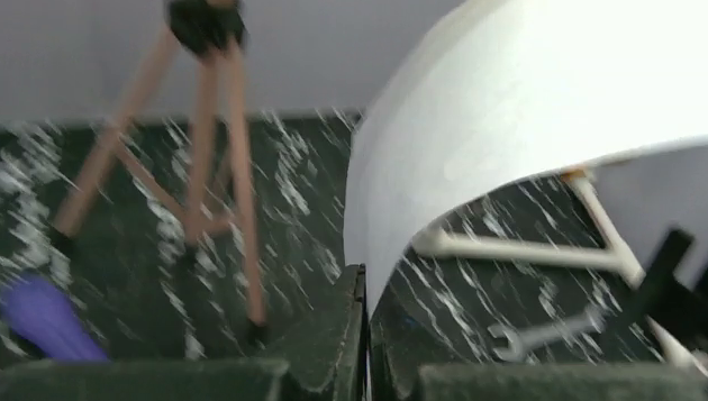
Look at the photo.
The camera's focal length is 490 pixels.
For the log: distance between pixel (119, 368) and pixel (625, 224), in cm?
roughly 96.6 cm
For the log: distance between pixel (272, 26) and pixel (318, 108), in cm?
roughly 17.5 cm
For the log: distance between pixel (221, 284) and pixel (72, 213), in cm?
roughly 17.0 cm
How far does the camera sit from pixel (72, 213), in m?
roughly 0.510 m
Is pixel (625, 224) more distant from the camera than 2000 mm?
no
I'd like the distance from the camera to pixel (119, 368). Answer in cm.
roughly 3.4 cm
